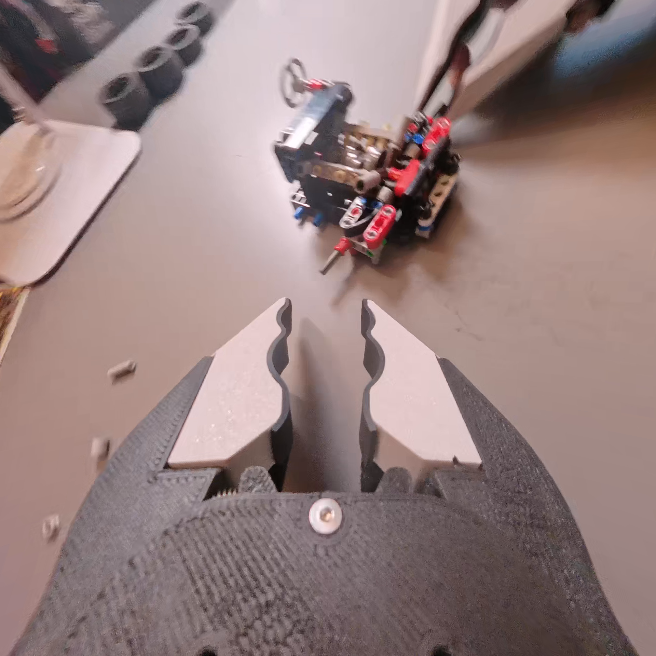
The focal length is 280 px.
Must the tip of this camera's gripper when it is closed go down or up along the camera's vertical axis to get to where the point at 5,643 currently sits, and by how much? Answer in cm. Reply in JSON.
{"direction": "down", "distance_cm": 17.8}

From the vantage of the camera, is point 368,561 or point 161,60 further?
point 161,60

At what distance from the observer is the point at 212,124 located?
24.6cm

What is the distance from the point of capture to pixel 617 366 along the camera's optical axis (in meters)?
0.122

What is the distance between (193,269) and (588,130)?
10.32 inches

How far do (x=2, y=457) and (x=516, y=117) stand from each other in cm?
40.0

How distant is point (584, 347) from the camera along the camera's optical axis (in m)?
0.128

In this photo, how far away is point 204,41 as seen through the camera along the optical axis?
0.971 ft

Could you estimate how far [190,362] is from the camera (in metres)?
0.172

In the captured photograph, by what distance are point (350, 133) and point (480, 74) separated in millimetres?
74

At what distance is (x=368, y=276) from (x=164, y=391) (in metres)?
0.143

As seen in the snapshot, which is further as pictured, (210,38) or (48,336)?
(210,38)

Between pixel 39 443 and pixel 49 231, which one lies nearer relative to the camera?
pixel 39 443

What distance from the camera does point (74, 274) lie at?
0.726 ft

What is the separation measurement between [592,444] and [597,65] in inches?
9.17

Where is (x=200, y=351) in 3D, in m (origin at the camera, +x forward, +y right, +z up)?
(0.173, -0.081, -0.015)

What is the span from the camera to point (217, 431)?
0.069m

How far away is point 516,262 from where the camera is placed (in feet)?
0.483

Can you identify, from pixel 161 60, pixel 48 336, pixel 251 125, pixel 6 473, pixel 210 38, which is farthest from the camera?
pixel 210 38

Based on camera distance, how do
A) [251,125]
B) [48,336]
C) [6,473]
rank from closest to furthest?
[6,473]
[48,336]
[251,125]

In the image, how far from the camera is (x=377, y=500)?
0.172ft

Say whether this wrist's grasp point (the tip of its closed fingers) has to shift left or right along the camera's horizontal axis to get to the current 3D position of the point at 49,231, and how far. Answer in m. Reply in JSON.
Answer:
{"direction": "left", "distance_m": 0.244}

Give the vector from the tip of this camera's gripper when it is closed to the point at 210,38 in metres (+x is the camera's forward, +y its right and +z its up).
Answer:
(0.142, -0.126, 0.296)

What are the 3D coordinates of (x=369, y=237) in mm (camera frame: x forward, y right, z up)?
(141, 21, 47)

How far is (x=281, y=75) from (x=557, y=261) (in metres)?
0.261

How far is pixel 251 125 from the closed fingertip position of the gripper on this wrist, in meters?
0.188

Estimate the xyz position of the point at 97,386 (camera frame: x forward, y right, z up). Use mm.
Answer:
(182, -152, -38)
